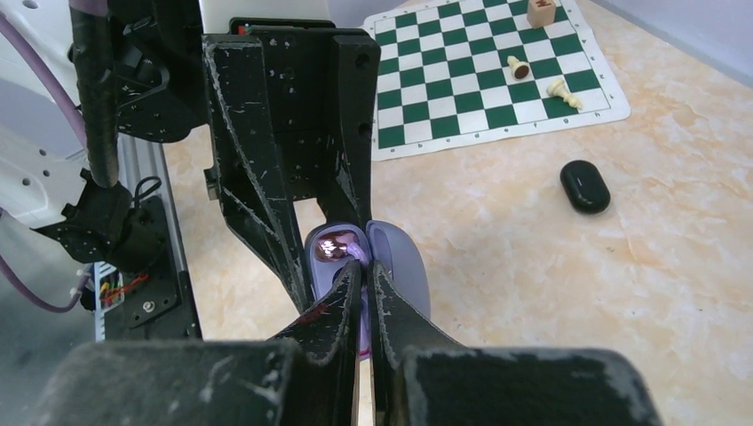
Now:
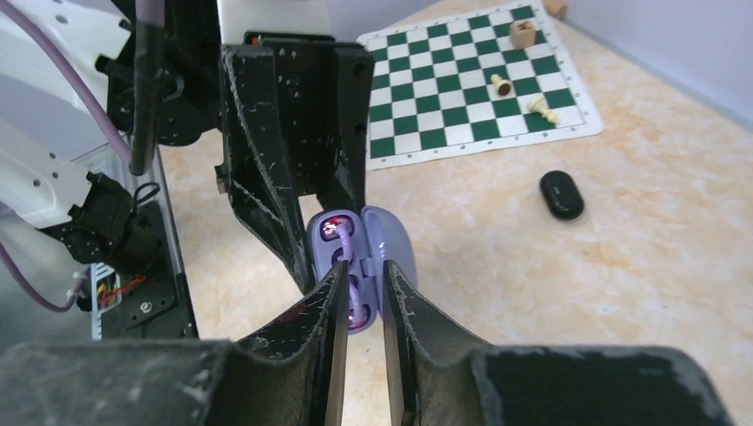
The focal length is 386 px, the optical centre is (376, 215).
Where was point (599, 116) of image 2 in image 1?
[626, 100]
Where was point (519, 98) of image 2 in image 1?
[537, 82]
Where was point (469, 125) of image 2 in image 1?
[484, 111]
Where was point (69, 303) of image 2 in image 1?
[72, 303]
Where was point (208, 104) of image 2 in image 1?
[196, 98]
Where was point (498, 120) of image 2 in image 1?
[515, 105]
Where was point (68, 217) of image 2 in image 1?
[62, 217]
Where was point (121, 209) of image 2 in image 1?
[118, 207]
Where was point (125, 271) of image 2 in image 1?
[127, 269]
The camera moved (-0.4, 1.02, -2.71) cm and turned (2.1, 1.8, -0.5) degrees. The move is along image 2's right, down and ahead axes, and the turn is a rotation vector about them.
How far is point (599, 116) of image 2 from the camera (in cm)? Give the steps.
In image 1: (626, 100)
Lens distortion: small
Corrected for the turn = (626, 100) rotated by (-2.1, -1.8, 0.5) degrees = (608, 119)
Disparity in x = 608 − 599 = 9 px, too small to triangulate
Depth by eye ≈ 51.8 cm
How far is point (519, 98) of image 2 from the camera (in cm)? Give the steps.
In image 1: (537, 82)
Lens distortion: small
Corrected for the turn = (537, 82) rotated by (-2.1, -1.8, 0.5) degrees = (522, 100)
Disparity in x = 522 − 519 = 3 px, too small to triangulate
Depth by eye ≈ 56.3 cm
